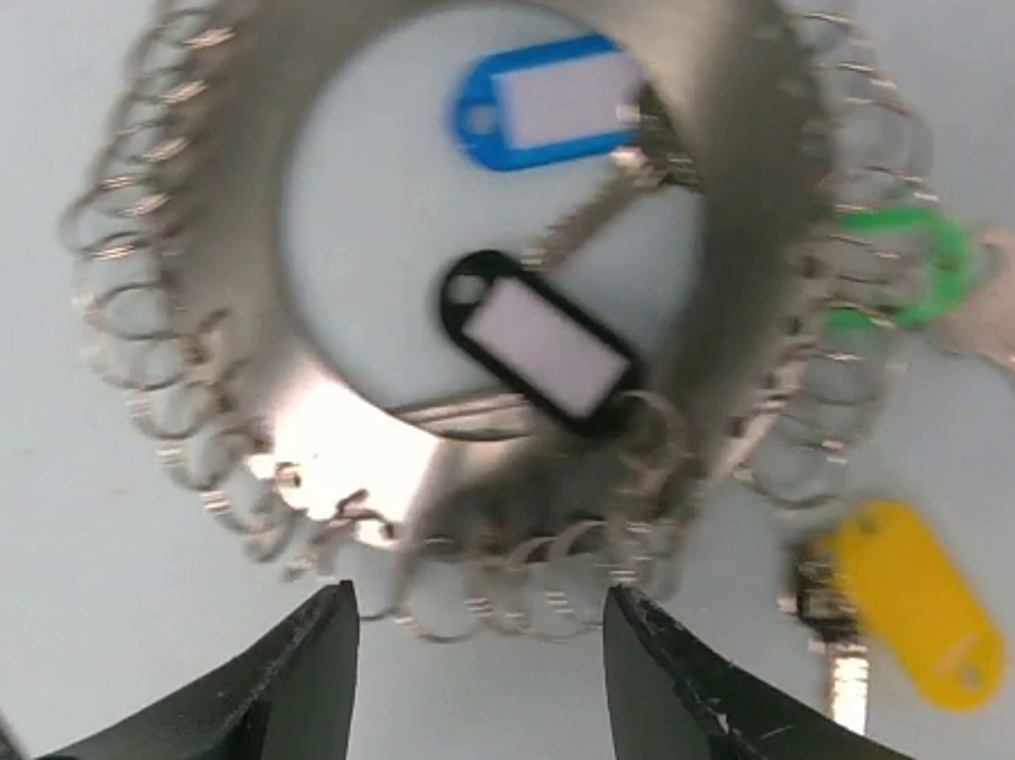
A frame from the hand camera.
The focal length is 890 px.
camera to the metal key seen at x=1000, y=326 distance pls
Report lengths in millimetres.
179 millimetres

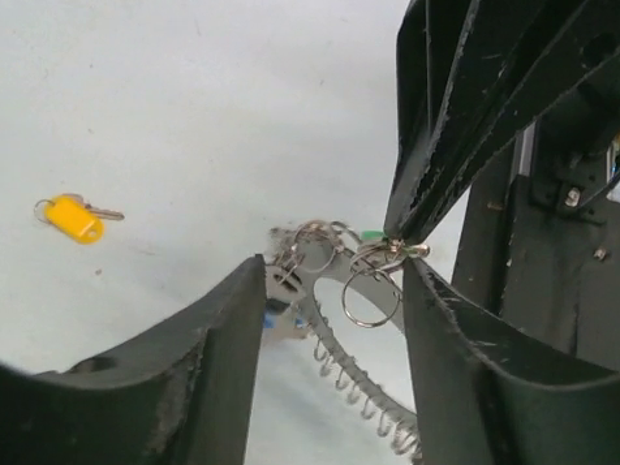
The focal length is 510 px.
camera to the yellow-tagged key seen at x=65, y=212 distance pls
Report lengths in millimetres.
375 millimetres

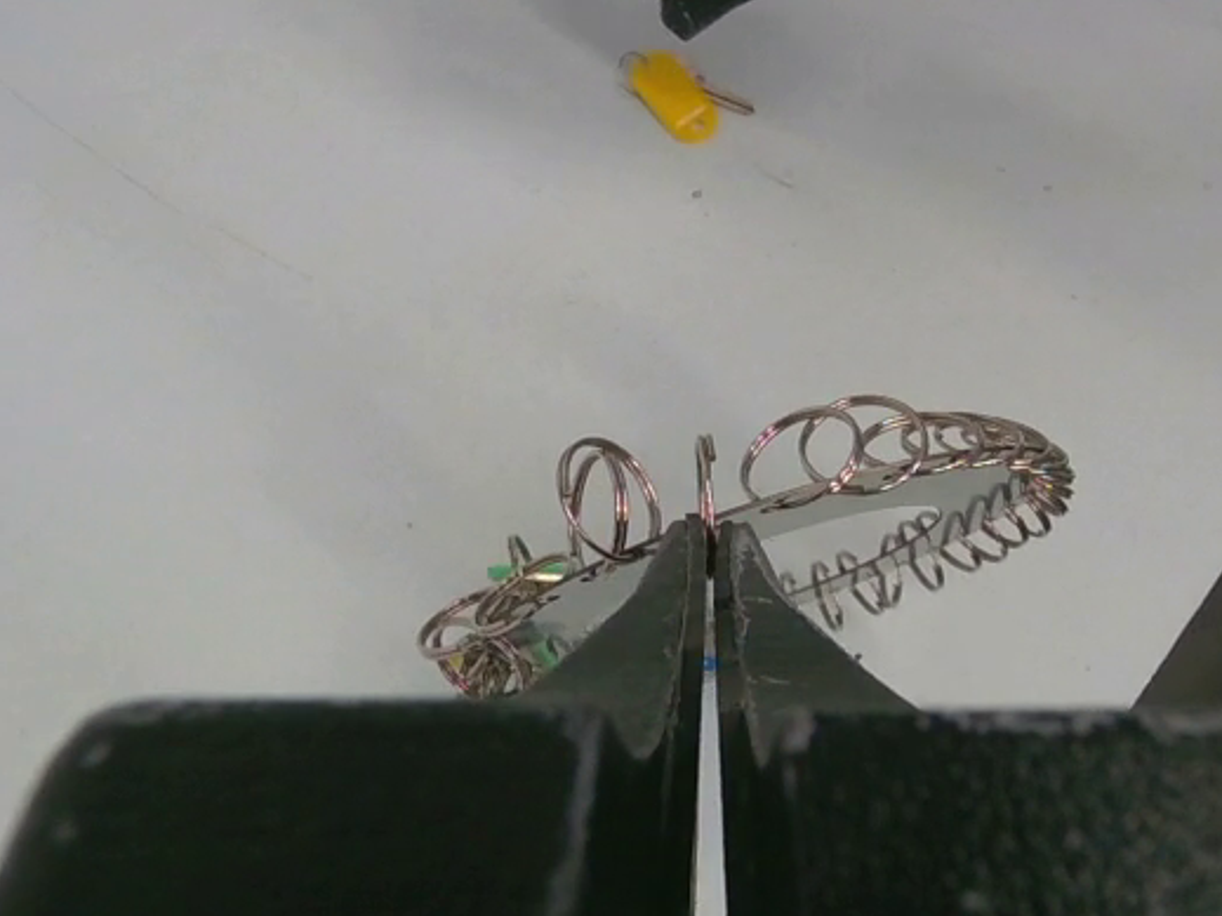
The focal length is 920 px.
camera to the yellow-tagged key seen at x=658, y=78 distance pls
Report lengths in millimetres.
397 millimetres

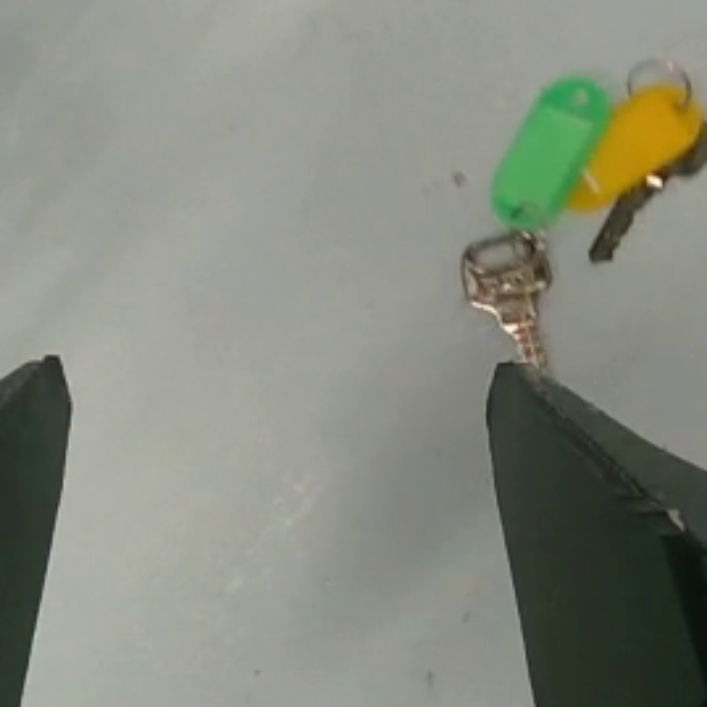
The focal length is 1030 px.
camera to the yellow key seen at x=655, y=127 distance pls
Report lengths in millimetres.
301 millimetres

